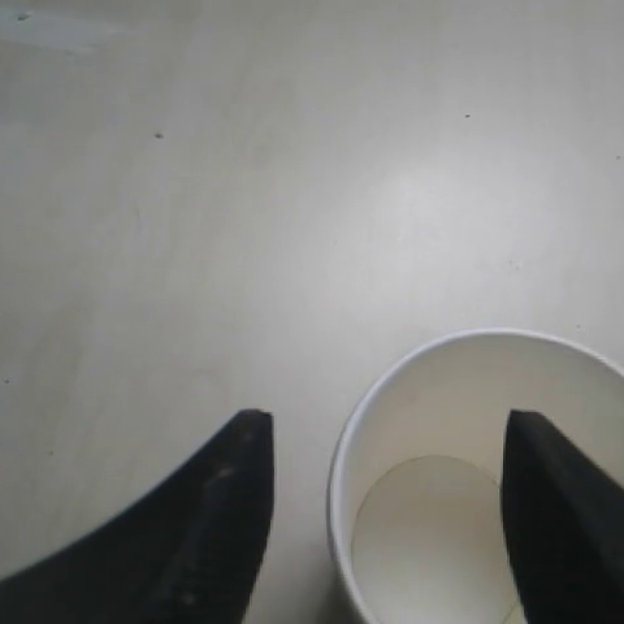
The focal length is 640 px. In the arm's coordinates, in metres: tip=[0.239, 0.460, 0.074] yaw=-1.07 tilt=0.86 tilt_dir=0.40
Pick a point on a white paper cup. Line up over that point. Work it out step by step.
White paper cup: pixel (437, 520)
Spot straight below the gripper: (355, 522)
Error right in the image ≈ 0.025 m
Error up in the image ≈ 0.001 m
Image right, in the arm's axes = (cos(yaw), sin(yaw)) = (cos(-1.07), sin(-1.07)) = (0.480, -0.877)
Image up, in the arm's axes = (-sin(yaw), cos(yaw)) = (0.877, 0.480)
Move = error right × image right + error up × image up = 0.025 × (0.480, -0.877) + 0.001 × (0.877, 0.480) = (0.013, -0.021) m
Goal = tip + move = (0.239, 0.460) + (0.013, -0.021) = (0.252, 0.439) m
Distance to move = √(0.013² + (-0.021)²) = 0.025 m
Lined up before the move (within 0.02 m)? 0.025 ≥ 0.02, so no
